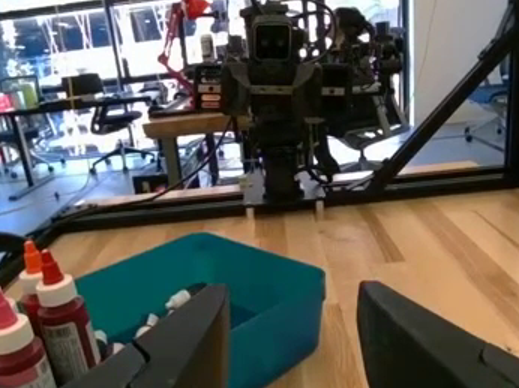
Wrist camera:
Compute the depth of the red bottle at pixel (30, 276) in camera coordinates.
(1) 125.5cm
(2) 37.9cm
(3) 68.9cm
(2)

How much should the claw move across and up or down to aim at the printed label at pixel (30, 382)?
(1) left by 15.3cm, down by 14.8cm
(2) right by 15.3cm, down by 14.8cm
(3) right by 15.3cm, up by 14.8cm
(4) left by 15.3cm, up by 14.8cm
(1)

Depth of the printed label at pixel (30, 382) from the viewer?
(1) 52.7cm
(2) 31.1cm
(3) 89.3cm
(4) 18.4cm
(2)

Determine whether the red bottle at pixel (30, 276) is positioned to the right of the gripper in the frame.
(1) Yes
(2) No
(2)

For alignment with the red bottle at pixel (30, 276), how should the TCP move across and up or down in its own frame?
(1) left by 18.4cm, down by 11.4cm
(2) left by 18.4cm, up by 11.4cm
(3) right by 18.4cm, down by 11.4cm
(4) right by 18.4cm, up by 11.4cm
(1)

